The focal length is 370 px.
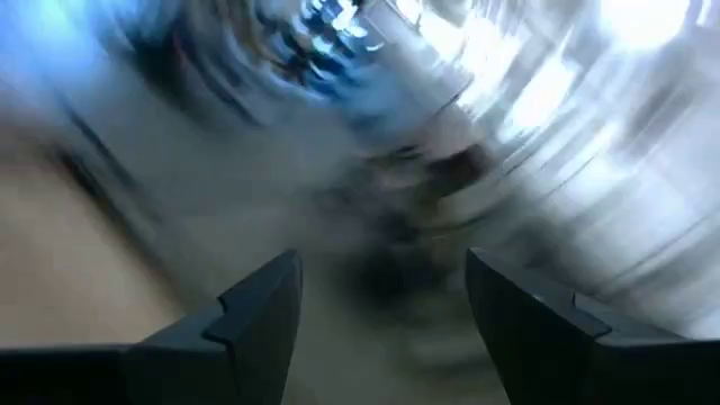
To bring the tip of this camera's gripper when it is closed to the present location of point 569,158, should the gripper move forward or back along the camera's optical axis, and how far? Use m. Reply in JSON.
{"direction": "forward", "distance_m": 0.581}

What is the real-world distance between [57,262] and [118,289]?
7.8 centimetres

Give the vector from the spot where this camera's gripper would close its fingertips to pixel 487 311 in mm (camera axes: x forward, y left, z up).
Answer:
(-15, -23, -10)

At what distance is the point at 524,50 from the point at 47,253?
2.796 ft

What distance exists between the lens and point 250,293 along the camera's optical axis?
7.5 centimetres

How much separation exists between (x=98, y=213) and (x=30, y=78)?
0.863 feet

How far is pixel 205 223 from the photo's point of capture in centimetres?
73.2

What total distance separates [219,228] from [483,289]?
70.3cm

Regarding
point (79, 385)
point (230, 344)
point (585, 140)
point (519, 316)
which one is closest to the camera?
point (79, 385)

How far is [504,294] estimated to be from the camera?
0.280ft

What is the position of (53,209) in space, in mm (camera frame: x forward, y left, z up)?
(484, 406, -11)

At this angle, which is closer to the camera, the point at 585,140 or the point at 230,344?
the point at 230,344

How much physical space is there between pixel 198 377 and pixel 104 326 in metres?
0.508

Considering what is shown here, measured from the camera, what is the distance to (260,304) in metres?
0.071

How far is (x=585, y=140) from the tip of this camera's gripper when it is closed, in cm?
71.9

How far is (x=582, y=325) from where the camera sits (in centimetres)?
6.4

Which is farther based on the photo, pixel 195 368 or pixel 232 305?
pixel 232 305

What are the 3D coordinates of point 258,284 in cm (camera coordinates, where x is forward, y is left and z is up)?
(7.9, 2.2, -1.8)

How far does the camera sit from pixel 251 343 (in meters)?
0.064

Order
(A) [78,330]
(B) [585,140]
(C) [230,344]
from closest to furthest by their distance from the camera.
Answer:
1. (C) [230,344]
2. (A) [78,330]
3. (B) [585,140]

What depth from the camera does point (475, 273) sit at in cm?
10.2

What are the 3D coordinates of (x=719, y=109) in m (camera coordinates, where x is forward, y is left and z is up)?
(0.571, -0.568, 0.144)

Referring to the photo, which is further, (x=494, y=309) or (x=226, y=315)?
(x=494, y=309)

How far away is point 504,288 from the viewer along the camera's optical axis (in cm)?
8.6

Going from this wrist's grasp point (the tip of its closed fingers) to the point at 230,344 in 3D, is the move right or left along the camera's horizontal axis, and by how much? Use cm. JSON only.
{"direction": "left", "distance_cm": 3.0}

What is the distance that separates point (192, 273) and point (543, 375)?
0.653 m

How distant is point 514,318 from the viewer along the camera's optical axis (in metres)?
0.081
